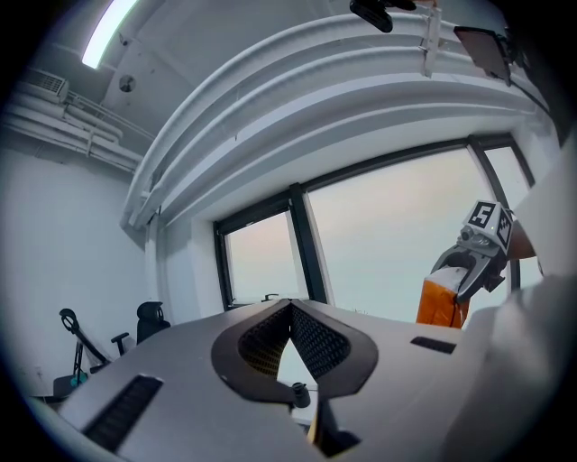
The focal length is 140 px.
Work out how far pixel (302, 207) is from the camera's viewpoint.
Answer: Measured from the camera, pixel (302, 207) is 96.4 cm away.
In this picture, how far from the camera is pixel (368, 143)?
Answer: The camera is separated from pixel (368, 143) by 67.7 cm.
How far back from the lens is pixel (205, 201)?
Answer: Pixel (205, 201) has a depth from the camera of 105.6 cm.
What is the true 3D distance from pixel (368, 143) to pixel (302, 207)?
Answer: The actual distance between pixel (368, 143) and pixel (302, 207) is close to 60.5 cm.
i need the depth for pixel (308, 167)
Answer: In camera coordinates, pixel (308, 167) has a depth of 85.1 cm.
